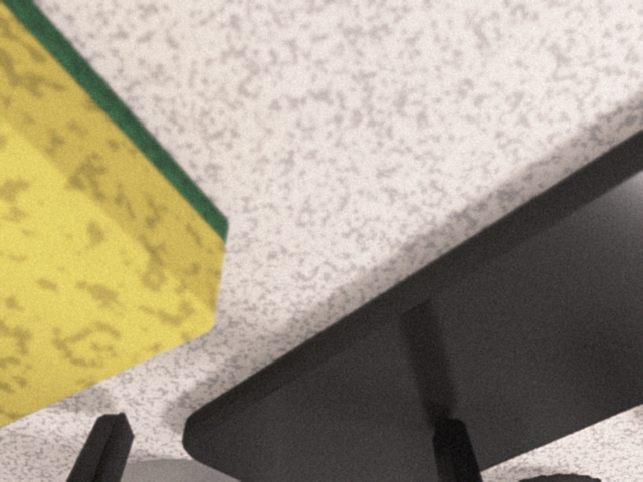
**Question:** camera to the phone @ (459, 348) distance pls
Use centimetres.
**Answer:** about 11.3 centimetres

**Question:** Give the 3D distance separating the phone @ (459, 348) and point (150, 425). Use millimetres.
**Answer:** about 86 millimetres

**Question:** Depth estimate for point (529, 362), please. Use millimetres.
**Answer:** about 117 millimetres

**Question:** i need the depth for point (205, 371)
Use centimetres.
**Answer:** about 12.7 centimetres

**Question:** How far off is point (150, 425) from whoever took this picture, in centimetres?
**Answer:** about 14.0 centimetres

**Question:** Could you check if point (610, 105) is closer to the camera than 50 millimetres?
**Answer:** no

